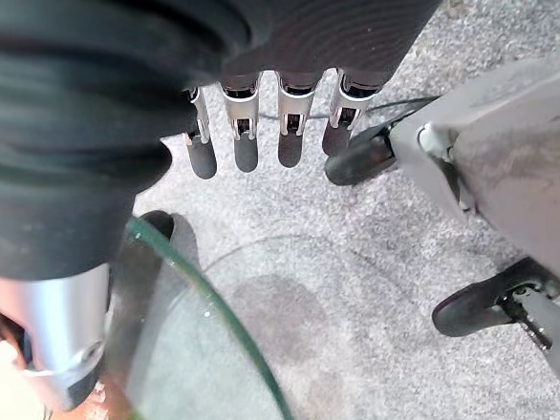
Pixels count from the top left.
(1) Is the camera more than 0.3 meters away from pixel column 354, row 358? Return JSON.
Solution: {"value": true}
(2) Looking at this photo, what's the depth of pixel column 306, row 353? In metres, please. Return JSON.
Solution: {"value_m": 0.622}
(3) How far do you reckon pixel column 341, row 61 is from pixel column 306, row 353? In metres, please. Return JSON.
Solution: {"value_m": 0.639}
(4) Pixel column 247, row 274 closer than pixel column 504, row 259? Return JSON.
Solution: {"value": false}
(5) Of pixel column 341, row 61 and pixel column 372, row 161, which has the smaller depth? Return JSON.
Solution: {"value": "pixel column 341, row 61"}
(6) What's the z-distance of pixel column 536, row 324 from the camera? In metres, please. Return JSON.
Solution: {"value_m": 0.419}
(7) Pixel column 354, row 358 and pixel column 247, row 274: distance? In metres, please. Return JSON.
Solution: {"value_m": 0.274}
